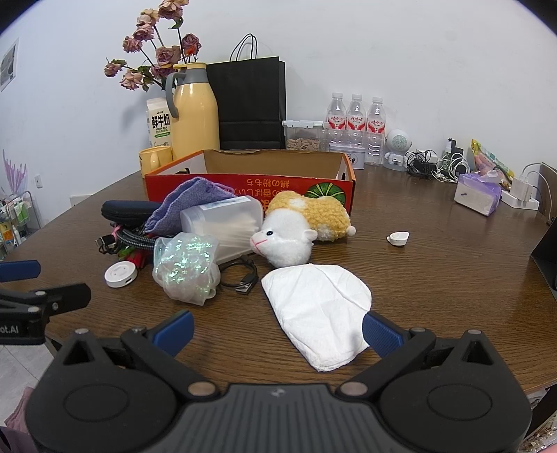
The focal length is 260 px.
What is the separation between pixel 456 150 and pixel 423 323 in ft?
2.473

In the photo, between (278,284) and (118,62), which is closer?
(278,284)

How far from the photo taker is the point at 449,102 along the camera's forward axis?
2.047 feet

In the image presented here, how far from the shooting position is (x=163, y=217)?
0.248 m

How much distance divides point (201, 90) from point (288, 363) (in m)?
0.676

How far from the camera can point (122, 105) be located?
2.670ft

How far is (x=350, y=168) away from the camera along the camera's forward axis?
0.386 m

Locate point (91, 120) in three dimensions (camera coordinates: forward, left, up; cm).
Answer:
(86.0, 88.2, 61.4)

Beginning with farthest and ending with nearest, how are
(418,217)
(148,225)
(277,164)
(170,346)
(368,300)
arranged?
1. (277,164)
2. (418,217)
3. (148,225)
4. (368,300)
5. (170,346)

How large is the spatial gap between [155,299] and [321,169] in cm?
43.4

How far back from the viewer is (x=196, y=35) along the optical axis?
64.4cm

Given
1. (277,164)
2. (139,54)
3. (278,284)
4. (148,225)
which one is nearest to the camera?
(278,284)

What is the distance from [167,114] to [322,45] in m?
0.539

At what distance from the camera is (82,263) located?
0.284 meters

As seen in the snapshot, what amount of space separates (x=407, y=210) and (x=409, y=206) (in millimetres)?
21

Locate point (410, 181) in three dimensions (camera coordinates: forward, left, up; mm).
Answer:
(625, -357, 192)

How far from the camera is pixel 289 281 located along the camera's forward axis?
0.229 metres

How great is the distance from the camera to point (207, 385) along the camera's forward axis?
57 mm

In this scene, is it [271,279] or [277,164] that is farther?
[277,164]

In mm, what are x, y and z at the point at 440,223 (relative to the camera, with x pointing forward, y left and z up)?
(391, -284, 49)

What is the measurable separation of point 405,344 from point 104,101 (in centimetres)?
129.7

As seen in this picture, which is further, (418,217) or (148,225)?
(418,217)

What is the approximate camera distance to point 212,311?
22.3 cm
